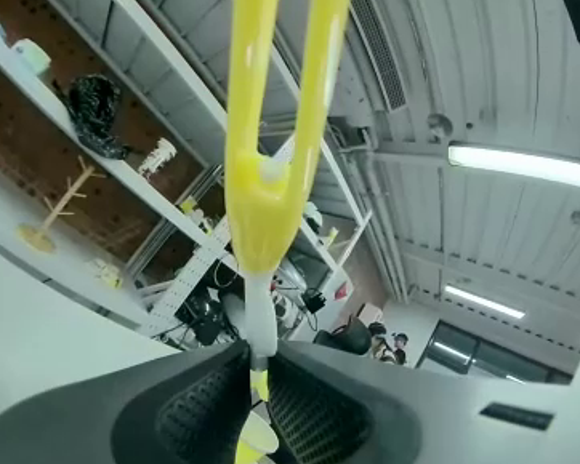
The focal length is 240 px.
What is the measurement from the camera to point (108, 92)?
0.625 meters

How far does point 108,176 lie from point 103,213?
0.223 m

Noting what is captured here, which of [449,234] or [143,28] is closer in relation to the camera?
[143,28]

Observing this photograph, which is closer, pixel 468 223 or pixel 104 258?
pixel 104 258

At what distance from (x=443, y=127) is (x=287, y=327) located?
5.533 feet

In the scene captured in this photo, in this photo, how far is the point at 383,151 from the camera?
228.3 centimetres

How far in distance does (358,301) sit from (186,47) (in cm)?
406.9

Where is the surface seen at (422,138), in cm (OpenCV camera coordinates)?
(126.4, -86.4, 209.9)

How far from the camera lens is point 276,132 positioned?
5.112 ft

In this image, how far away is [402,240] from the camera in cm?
380.2

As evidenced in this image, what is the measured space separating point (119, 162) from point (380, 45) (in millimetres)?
1727

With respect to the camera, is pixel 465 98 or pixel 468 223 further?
pixel 468 223

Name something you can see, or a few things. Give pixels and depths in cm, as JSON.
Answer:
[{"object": "brush", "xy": [266, 191], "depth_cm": 8.0}]

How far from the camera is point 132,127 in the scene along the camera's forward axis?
1.144m

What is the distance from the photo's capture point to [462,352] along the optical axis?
13.368ft

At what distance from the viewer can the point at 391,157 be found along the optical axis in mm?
2238

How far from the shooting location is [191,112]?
1.020 metres

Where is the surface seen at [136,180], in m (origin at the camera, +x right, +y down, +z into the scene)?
(-0.527, -0.181, 0.725)
